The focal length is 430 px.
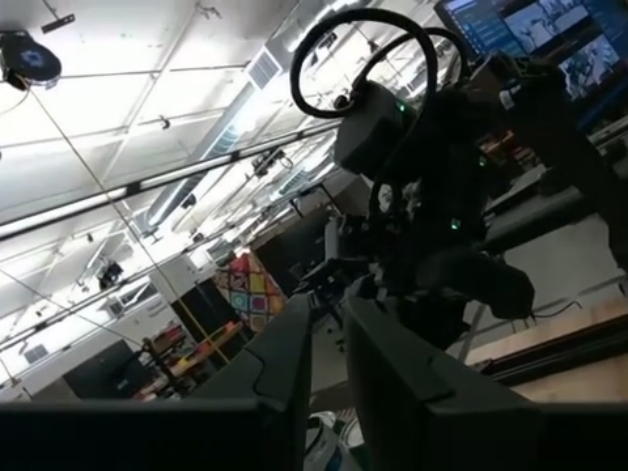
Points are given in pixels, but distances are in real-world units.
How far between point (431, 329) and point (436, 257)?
0.063m

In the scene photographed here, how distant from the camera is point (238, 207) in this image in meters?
5.270

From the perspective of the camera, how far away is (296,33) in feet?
12.089

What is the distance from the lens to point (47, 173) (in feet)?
11.078

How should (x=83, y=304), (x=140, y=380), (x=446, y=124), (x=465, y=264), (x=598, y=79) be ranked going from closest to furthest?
(x=465, y=264) → (x=446, y=124) → (x=598, y=79) → (x=140, y=380) → (x=83, y=304)

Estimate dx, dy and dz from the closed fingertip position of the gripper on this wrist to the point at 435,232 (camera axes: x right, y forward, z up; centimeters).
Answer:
(8.5, 20.7, 2.2)

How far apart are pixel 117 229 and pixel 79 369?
241.4 centimetres

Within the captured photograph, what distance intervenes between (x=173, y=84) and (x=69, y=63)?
1047 millimetres

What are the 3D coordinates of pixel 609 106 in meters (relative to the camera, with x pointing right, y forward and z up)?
(0.745, 1.113, 0.326)

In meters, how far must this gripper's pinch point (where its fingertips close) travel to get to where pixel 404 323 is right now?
0.203

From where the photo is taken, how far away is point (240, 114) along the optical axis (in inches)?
170.45

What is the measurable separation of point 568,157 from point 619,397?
323 millimetres

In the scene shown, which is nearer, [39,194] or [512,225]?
[512,225]

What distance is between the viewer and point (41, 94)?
267.2 centimetres

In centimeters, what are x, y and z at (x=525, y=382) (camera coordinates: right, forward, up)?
(36.3, 74.6, -25.4)

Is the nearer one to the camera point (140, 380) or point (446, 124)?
point (446, 124)

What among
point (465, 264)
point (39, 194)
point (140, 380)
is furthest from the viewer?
point (39, 194)

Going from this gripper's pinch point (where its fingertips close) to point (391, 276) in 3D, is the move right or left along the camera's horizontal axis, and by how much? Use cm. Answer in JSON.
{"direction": "right", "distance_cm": 5.4}

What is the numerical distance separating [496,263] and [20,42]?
8.913 ft

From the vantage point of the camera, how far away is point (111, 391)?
2.942 m

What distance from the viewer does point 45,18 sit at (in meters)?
2.243

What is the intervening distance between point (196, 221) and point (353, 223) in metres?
5.042

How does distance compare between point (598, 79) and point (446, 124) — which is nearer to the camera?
point (446, 124)

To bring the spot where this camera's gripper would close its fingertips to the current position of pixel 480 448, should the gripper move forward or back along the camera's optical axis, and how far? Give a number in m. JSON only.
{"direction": "back", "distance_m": 0.063}

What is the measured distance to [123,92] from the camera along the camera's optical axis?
3232 mm

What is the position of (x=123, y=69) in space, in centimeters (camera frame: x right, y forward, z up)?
(-140.3, 303.0, 121.7)

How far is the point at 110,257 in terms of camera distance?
16.116ft
